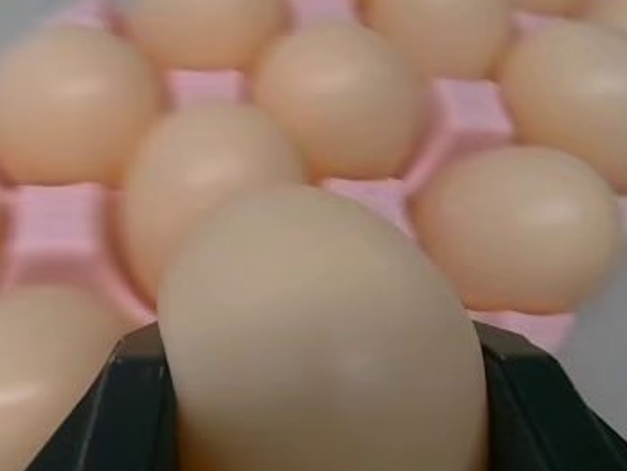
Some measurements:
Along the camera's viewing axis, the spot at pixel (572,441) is 70 millimetres out.
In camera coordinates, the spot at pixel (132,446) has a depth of 65 millimetres.
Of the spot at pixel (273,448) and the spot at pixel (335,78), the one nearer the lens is the spot at pixel (273,448).
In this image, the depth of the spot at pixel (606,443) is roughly 71 millimetres.
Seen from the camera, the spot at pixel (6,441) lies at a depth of 100 millimetres.
